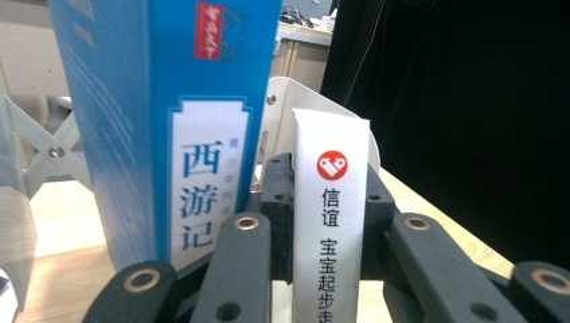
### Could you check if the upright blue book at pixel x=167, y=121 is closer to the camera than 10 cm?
yes

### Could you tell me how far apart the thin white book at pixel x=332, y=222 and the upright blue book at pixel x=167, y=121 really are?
4.7 cm

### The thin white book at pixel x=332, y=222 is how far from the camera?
7.4 cm

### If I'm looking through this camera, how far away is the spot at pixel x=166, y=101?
6.5 cm

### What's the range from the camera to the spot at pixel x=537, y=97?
91.2 cm

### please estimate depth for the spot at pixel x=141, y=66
6.4 cm

